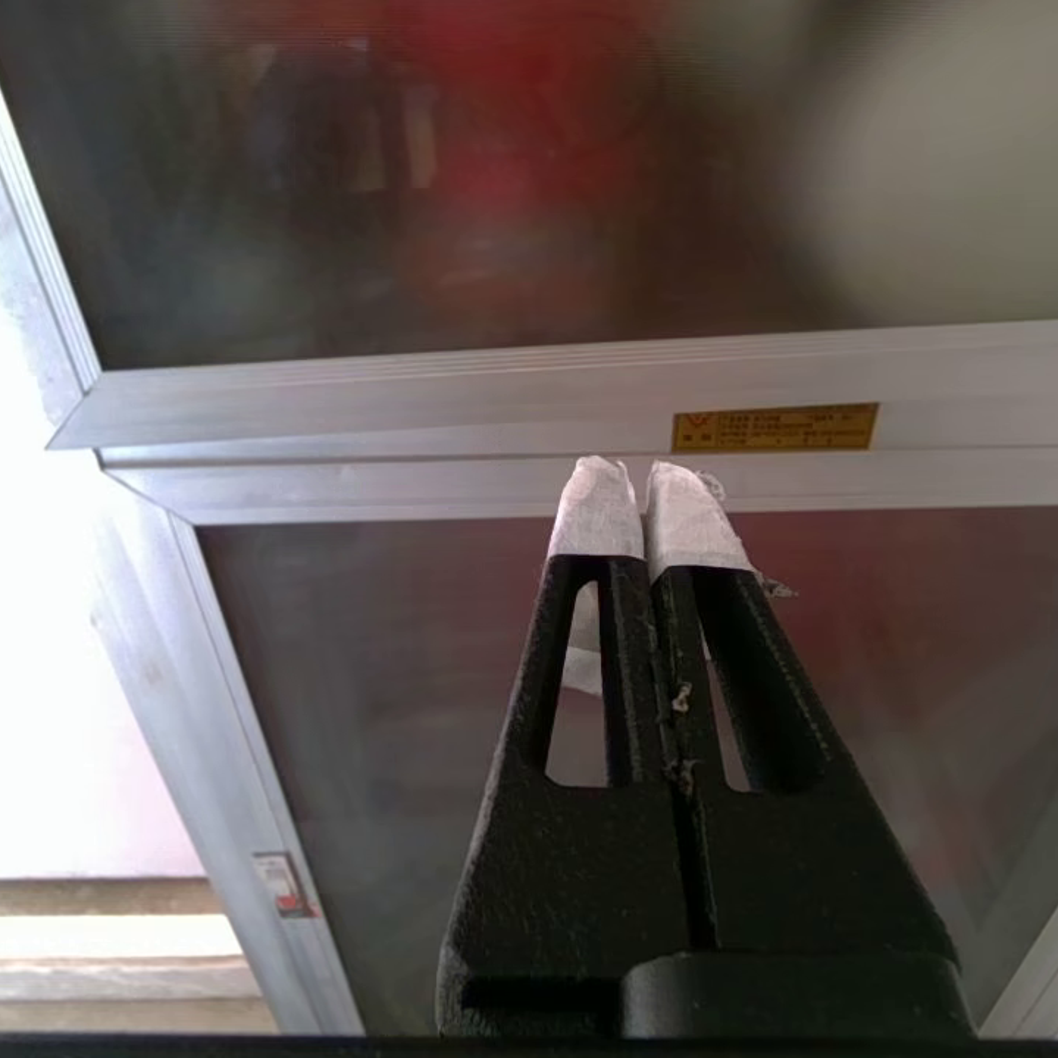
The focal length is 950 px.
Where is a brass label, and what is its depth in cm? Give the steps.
Pixel: (775, 428)
Edges: (671, 437), (876, 425)
Size in pixels = sqrt((876 - 671)^2 + (437 - 425)^2) = 205 px
Physical size: about 9.2 cm
Depth = focal length * physical size / size in pixels = 950 * 9.2 / 205 = 42.6 cm
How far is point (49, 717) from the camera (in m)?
0.885
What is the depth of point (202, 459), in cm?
43.5
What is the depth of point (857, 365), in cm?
40.5
